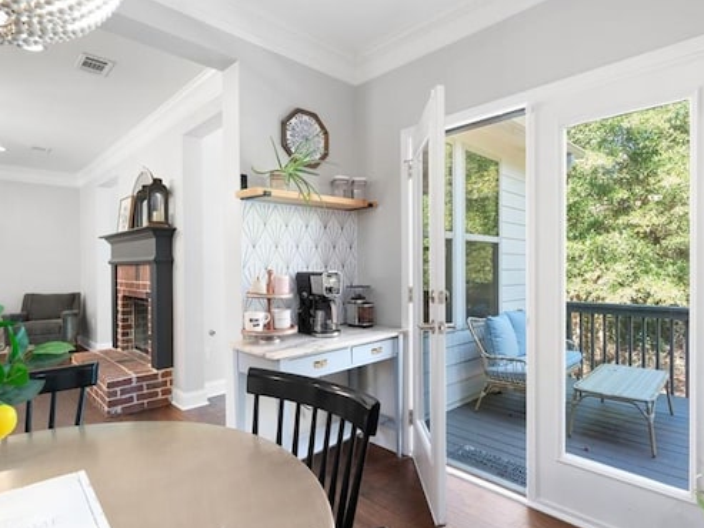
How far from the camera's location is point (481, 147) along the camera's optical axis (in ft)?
12.4

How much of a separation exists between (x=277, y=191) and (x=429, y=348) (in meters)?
1.17

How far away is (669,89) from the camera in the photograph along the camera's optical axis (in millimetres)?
1721

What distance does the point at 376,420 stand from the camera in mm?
1037

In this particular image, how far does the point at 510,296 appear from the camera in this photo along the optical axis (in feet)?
13.7

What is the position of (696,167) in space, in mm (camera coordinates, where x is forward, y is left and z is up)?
(1664, -1360, 380)

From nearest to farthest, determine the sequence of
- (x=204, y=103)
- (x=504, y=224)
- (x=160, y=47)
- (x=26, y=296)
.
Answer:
(x=160, y=47), (x=204, y=103), (x=504, y=224), (x=26, y=296)

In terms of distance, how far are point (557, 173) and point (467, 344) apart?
6.60ft

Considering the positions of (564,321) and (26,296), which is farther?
(26,296)

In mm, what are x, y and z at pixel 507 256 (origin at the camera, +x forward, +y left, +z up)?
(4153, -1519, 76)

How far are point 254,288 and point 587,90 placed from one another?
190 cm

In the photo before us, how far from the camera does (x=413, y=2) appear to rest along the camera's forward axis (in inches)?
91.2

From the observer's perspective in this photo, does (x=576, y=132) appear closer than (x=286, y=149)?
Yes

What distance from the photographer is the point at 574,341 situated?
2044 millimetres

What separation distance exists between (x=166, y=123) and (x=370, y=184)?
214 cm

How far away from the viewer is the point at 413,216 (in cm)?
261

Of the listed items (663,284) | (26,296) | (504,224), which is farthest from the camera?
(26,296)

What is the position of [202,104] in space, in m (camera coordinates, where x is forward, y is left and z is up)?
(3.39, 1.16, 1.23)

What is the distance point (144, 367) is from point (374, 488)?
2595mm

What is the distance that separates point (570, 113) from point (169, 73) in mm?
2685

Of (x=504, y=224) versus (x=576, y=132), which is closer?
(x=576, y=132)

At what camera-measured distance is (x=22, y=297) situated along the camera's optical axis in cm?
629

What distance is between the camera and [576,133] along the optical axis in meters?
2.00
